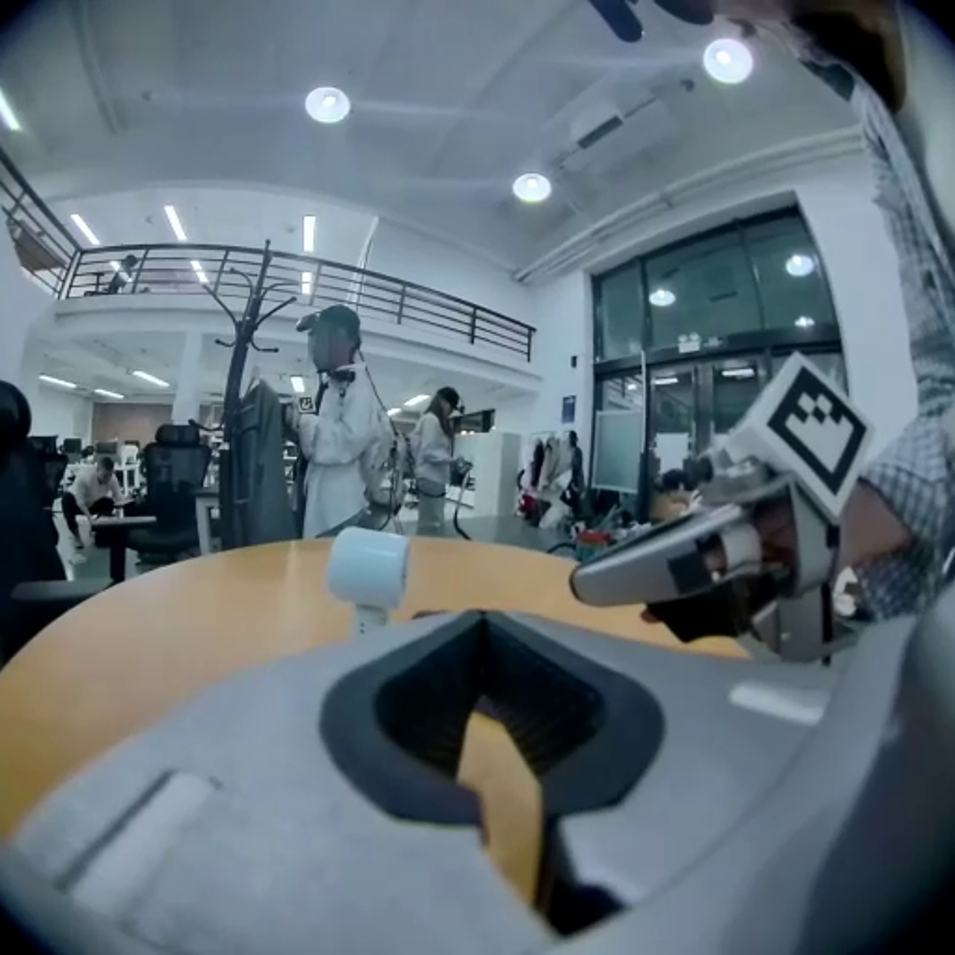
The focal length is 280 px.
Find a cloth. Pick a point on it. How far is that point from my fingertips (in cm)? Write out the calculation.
Where the fingertips would meet: at (487, 602), depth ≈ 11.0 cm
Cloth: at (338, 439), depth ≈ 93.4 cm
Forward = object depth − fingertip depth = 93.4 − 11.0 = 82.4 cm
Right of the fingertips ≈ -46.5 cm
Down from the fingertips ≈ -17.5 cm
Distance = √(forward² + right² + down²) = √(82.4² + (-46.5)² + (-17.5)²) = 96.2 cm
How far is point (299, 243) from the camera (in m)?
3.679
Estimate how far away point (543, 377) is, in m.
4.582
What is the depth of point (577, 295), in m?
3.876
